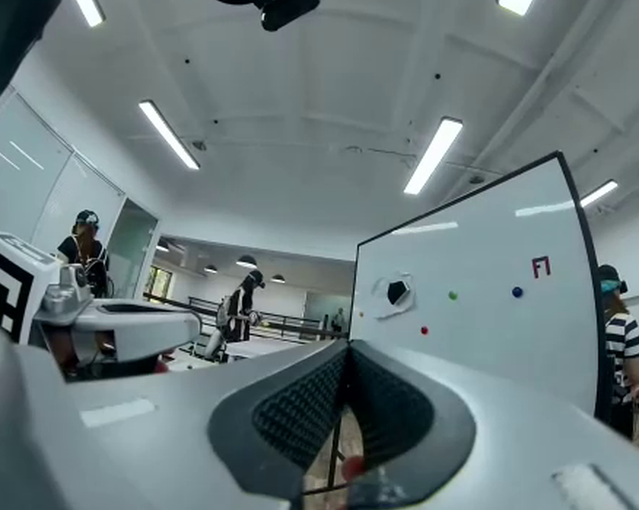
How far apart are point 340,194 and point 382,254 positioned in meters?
3.257

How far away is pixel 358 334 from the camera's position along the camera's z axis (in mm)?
1230

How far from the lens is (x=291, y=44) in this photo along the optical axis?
71.08 inches

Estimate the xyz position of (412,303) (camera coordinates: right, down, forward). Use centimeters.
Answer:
(39.3, 21.7, 88.9)

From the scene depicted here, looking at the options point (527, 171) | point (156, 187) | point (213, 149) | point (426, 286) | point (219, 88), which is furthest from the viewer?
point (156, 187)

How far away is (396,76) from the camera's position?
6.375 ft

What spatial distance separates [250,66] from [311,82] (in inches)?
31.38

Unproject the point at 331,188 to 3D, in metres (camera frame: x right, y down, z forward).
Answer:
(0.231, -1.315, 4.226)

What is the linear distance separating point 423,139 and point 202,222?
430.0cm

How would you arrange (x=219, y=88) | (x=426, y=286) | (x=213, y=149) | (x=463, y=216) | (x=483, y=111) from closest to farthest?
(x=463, y=216)
(x=426, y=286)
(x=483, y=111)
(x=219, y=88)
(x=213, y=149)

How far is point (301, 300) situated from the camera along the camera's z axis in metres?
5.197

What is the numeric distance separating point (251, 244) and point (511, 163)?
4.579m

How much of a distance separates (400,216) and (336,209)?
1.282m

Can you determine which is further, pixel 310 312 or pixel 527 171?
pixel 310 312

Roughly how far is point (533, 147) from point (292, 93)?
132.82 inches

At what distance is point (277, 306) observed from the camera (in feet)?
16.689

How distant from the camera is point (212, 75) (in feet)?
7.432

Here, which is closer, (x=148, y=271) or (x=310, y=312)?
(x=148, y=271)

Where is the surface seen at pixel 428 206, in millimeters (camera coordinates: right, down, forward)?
(2176, -966, 4004)

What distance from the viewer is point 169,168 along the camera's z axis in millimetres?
4038

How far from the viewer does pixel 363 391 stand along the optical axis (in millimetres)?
92

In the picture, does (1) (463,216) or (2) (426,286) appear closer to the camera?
(1) (463,216)

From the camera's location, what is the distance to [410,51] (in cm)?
159.3
